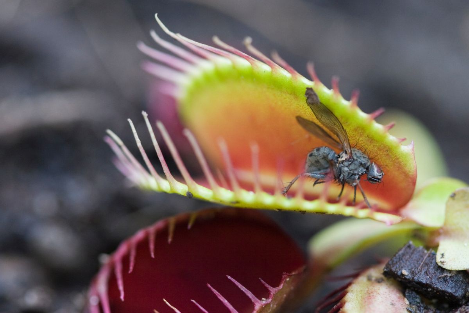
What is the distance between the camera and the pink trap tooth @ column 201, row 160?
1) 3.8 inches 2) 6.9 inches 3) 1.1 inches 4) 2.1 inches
4
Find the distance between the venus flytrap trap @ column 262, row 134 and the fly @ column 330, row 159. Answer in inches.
0.4 inches
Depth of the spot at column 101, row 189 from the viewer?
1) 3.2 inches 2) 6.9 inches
1
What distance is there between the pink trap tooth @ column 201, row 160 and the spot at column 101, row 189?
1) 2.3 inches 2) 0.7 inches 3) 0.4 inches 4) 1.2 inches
4
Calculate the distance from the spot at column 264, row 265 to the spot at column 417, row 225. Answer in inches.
0.5 inches
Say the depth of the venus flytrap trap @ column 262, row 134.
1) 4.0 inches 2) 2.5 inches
2
